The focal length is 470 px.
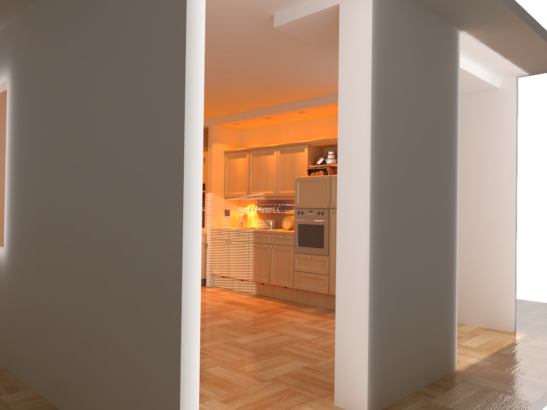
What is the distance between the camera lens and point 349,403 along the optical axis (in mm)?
2968

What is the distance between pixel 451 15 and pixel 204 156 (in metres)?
4.97

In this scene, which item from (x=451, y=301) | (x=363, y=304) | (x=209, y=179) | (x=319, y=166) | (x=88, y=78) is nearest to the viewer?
(x=88, y=78)

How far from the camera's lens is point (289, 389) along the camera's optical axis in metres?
3.31

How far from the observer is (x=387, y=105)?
3030 mm

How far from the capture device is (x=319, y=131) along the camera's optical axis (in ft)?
22.4

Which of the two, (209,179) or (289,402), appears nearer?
(289,402)

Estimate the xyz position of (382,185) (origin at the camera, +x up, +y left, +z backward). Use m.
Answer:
(0.12, -0.69, -2.99)

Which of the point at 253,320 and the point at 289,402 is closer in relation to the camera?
the point at 289,402

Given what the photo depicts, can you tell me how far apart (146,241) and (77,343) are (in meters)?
0.98

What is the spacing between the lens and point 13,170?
3618mm

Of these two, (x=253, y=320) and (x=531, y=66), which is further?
(x=253, y=320)

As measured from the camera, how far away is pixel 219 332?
190 inches

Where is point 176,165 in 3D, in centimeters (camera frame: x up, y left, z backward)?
(17, 43, -207)

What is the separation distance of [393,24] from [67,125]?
2162 millimetres

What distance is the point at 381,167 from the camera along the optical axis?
2.98 meters

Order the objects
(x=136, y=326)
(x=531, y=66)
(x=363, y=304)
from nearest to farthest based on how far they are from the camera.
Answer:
(x=136, y=326) < (x=363, y=304) < (x=531, y=66)

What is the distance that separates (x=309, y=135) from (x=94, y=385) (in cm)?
505

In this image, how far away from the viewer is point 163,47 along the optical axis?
216cm

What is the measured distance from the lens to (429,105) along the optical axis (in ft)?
11.3

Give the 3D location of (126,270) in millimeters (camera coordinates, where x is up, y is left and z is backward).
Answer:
(-327, 735, -2365)

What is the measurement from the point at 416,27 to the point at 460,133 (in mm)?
2424

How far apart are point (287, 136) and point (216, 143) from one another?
121 cm
